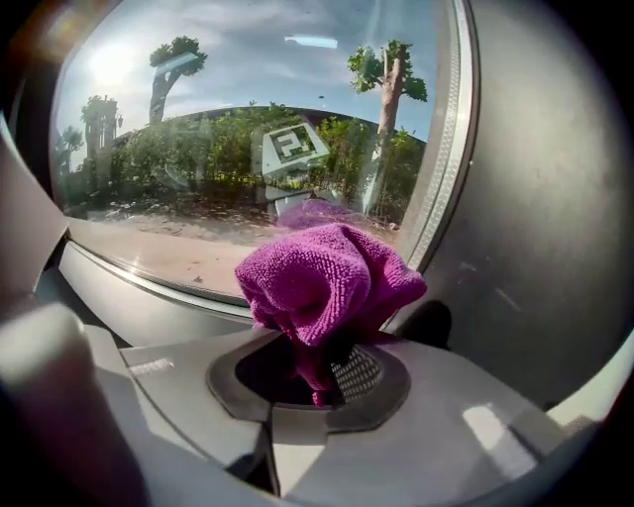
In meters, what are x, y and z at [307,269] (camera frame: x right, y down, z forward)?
(-0.003, 0.011, 0.077)

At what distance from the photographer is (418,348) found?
6.0cm

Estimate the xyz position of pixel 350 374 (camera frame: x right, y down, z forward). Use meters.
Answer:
(0.022, 0.076, 0.074)

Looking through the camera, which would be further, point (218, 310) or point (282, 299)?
point (218, 310)

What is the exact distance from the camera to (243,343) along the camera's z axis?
0.07m

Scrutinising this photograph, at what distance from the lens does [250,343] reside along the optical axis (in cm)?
6.7

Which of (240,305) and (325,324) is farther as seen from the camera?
(240,305)

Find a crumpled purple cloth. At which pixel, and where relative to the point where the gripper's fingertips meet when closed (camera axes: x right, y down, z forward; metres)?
(321, 277), offset (0.011, -0.038, -0.031)

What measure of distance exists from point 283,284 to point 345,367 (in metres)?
0.07

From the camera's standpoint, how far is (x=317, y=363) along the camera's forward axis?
0.09 metres

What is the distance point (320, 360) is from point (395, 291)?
0.07 m

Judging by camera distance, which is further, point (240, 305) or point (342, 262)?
point (240, 305)

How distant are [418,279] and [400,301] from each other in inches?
0.64

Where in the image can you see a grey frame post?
(536,228)

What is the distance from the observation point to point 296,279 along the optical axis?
0.08 metres

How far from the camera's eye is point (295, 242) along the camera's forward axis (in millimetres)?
82

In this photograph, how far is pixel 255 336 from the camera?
7.5 cm

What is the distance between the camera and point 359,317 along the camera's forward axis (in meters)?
0.09

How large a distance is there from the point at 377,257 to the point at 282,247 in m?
0.05

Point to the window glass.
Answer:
(219, 149)
